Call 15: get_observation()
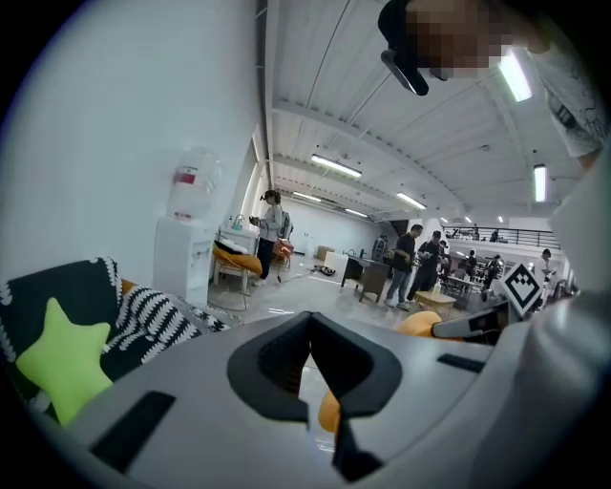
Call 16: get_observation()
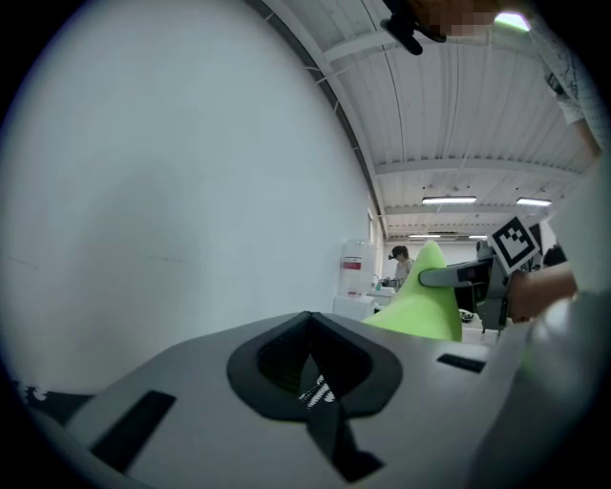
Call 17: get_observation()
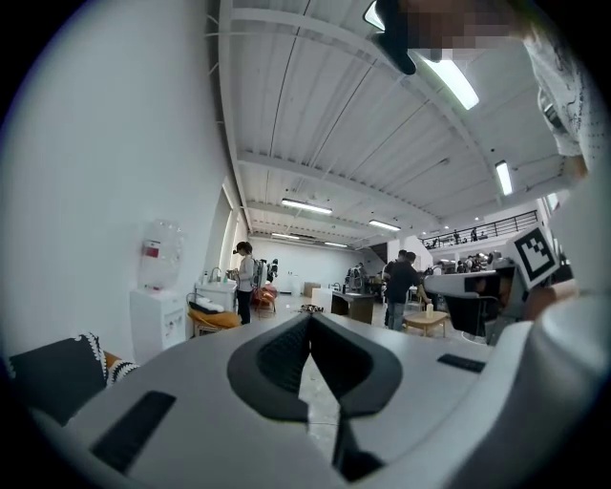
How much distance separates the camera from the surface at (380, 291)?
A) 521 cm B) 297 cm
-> A
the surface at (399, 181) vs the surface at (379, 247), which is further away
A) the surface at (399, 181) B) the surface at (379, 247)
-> B
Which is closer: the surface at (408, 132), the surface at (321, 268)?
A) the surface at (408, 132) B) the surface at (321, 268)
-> A
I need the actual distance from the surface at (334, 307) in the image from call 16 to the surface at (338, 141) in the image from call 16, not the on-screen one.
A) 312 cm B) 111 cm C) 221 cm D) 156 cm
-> D
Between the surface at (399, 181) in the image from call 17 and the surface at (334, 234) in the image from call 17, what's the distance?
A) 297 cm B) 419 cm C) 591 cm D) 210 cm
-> A
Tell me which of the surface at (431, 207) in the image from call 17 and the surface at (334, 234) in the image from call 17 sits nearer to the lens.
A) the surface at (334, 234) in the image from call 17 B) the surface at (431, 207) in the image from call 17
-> B
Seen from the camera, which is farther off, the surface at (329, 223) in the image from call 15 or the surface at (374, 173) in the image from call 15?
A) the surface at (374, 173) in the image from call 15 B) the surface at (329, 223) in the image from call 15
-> B
